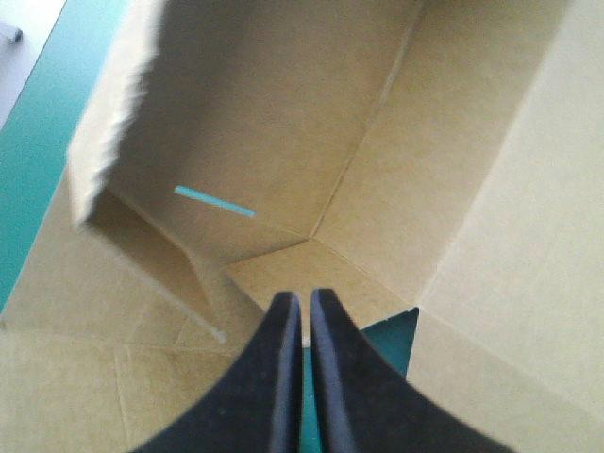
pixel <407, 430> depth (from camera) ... 6.1 cm
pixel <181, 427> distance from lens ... 6.5 cm
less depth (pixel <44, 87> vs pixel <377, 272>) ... pixel <377, 272>
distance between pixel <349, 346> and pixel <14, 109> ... 52.3 cm
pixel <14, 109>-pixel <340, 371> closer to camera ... pixel <340, 371>
